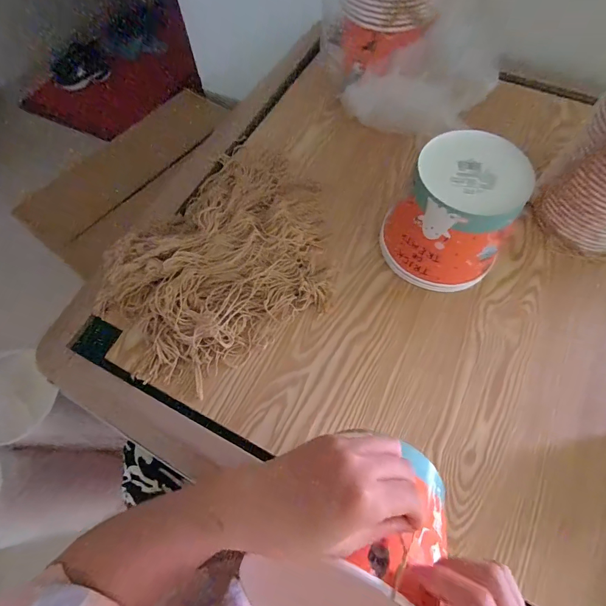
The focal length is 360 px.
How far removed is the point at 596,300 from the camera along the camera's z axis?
1.713 feet

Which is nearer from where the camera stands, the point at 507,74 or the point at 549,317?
the point at 549,317

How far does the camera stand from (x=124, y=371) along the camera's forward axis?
1.567ft

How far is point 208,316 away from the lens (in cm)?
45.7

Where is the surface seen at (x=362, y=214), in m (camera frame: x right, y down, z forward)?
(0.097, -0.143, 0.586)

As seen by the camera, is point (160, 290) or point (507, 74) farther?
point (507, 74)

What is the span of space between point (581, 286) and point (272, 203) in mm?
469

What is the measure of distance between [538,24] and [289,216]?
1.826ft

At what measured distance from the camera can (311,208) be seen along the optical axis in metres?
0.563

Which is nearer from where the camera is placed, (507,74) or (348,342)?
(348,342)

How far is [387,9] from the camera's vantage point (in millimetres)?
530

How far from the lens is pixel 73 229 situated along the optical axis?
616 millimetres

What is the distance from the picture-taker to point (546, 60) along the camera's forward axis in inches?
25.62

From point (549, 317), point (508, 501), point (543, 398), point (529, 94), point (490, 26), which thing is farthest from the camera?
point (529, 94)

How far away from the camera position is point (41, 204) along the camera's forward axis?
1.788ft

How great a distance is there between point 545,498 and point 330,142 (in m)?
0.603

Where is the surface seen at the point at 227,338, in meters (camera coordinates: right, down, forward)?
(-0.099, 0.046, 0.473)

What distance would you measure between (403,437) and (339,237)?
0.970 ft

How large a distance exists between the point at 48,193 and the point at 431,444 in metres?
0.645

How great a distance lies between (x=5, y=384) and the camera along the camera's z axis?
1.997ft

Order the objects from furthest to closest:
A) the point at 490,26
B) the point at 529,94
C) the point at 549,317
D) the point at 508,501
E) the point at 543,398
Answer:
1. the point at 529,94
2. the point at 490,26
3. the point at 549,317
4. the point at 543,398
5. the point at 508,501

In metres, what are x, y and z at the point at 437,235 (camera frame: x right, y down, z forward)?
(0.161, -0.080, 0.433)

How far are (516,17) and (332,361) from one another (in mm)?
656
